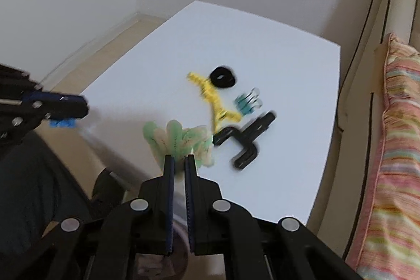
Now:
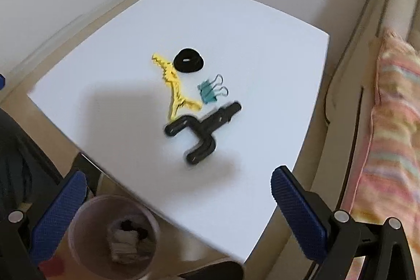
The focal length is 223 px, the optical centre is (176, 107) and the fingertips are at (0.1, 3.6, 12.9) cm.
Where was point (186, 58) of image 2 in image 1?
[221, 75]
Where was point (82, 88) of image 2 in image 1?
[123, 106]
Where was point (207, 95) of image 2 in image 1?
[244, 107]
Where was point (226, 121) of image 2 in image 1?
[264, 129]
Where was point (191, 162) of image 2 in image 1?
[239, 168]
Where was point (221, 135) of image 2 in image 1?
[262, 142]
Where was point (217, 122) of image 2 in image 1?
[257, 131]
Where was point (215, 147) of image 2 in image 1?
[258, 153]
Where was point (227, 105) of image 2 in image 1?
[262, 115]
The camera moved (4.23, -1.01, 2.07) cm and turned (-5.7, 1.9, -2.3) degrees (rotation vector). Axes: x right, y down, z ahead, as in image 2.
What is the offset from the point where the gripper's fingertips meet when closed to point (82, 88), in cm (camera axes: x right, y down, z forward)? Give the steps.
Same point in image 1: (123, 106)
Lens distortion: too large to triangulate
Estimated depth ≈ 27.7 cm
Right of the camera ≈ -12.6 cm
Down from the camera ≈ -2.5 cm
Offset = (right, down, depth) - fingertips = (-12.6, -2.5, 27.7) - (0.1, 3.6, 12.9) = (-12.7, -6.1, 14.8) cm
Is that point where the fingertips would close? no
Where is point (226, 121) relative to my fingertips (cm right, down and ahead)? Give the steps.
Same point in image 1: (264, 129)
Lens distortion: too large to triangulate
Estimated depth ≈ 23.0 cm
Right of the camera = (x - centre x) · depth / focal length = (226 - 176) · 23.0 / 223 = 5.2 cm
Down from the camera = (y - centre y) · depth / focal length = (121 - 107) · 23.0 / 223 = 1.4 cm
Offset = (right, down, depth) - fingertips = (5.2, 1.4, 23.0) - (0.1, 3.6, 12.9) = (5.1, -2.2, 10.1) cm
Is that point where the fingertips would close? no
